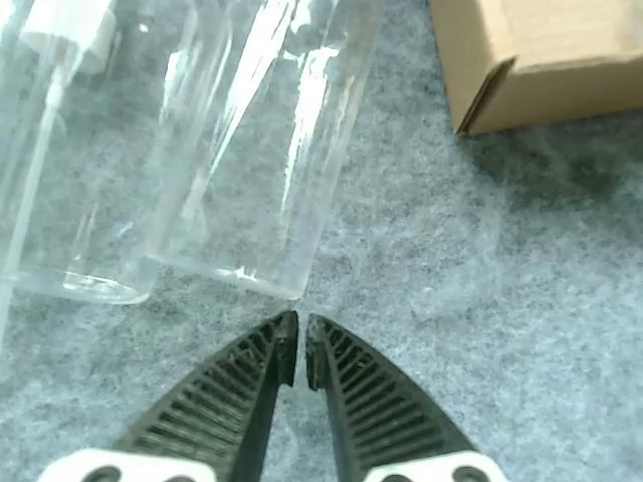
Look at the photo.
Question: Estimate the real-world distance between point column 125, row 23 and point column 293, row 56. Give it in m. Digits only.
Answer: 0.058

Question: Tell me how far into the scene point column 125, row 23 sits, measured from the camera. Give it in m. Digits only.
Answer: 0.151

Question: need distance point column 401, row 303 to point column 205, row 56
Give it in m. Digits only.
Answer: 0.101

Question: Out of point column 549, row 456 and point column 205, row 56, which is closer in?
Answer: point column 549, row 456

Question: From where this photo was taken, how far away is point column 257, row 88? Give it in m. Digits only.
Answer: 0.146

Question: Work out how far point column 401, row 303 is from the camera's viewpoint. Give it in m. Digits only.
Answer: 0.135

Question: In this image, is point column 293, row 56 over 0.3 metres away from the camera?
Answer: no

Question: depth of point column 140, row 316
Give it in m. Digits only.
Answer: 0.138

